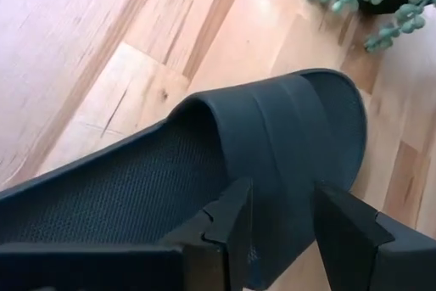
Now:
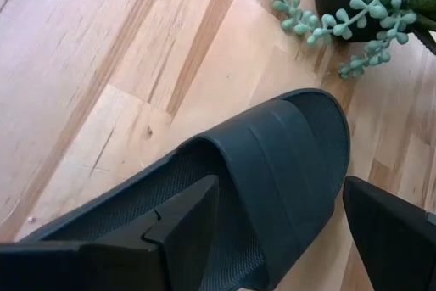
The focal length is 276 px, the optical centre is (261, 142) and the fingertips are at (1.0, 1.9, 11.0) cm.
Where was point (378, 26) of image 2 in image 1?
out of view
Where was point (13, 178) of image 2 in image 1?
[19, 135]
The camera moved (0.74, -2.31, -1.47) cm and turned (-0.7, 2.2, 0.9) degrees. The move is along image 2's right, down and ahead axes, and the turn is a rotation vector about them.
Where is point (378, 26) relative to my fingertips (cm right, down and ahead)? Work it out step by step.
Match in image 1: out of view, so can't triangulate
Depth by eye ≈ 20.2 cm
Right of the camera ≈ 8.7 cm
Down from the camera ≈ -8.6 cm
Offset = (right, down, depth) - fingertips = (8.7, -8.6, 20.2) - (1.0, 1.9, 11.0) = (7.7, -10.5, 9.2) cm
Would closing now pinch that exact spot? no
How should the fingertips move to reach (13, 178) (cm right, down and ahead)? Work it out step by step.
Match in image 1: (19, 135)
Lens distortion: small
With the camera's turn undone = (19, 135) rotated by (0.7, -2.2, -0.9) degrees = (-1, 135)
Disparity in y = 135 - 178 = -43 px
Pixels from centre = 135 - 142 = -7 px
Depth = (focal length × move down - pixels from centre × move ahead) / disparity = (276 × (-2.31) - (-7) × (-1.47)) / (-43) = (-637.56 - 10.29) / (-43) = -647.85 / (-43) = 15.1 cm
Right of the camera ≈ -13.8 cm
Down from the camera ≈ 2.0 cm
Offset = (right, down, depth) - fingertips = (-13.8, 2.0, 15.1) - (1.0, 1.9, 11.0) = (-14.8, 0.1, 4.1) cm
Would closing now pinch that exact spot? no
